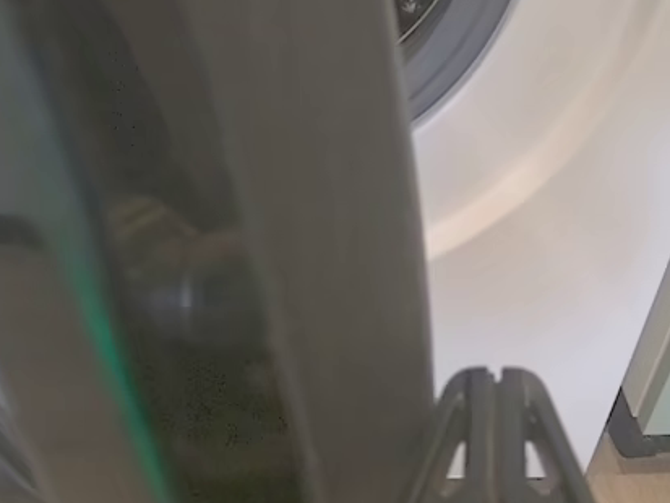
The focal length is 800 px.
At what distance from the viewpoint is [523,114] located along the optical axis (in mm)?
465

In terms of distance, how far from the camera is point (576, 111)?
456mm

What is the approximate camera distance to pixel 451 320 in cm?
55.6

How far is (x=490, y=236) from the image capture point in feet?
1.645

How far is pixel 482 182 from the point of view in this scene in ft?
1.627
